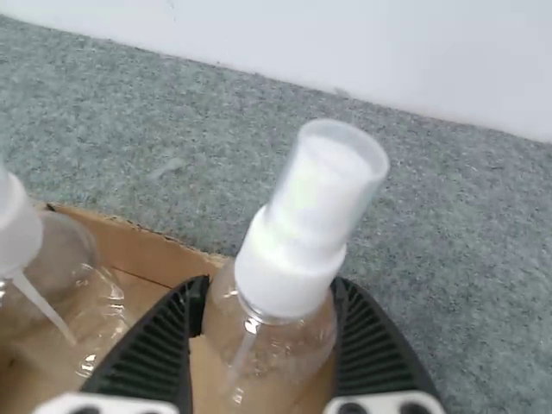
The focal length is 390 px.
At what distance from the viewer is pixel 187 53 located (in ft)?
1.173

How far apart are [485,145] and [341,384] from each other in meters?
0.316

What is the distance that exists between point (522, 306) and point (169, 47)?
0.349m

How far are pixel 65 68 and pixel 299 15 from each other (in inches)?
7.90

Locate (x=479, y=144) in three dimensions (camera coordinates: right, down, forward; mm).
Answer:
(170, -55, 339)

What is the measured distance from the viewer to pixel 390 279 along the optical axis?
25.3cm

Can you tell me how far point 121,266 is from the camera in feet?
0.705

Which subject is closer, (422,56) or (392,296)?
(392,296)

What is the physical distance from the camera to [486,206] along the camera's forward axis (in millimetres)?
300

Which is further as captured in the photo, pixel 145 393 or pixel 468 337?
pixel 468 337

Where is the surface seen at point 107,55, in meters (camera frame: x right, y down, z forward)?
(-0.156, -0.135, 0.346)

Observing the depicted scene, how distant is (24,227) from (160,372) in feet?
0.178

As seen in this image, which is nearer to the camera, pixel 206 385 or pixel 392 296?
pixel 206 385

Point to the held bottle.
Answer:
(303,250)

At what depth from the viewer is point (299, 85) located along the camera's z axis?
1.166 ft

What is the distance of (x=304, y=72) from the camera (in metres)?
0.348

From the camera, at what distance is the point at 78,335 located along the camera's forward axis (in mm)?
195

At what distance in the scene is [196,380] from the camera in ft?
0.646
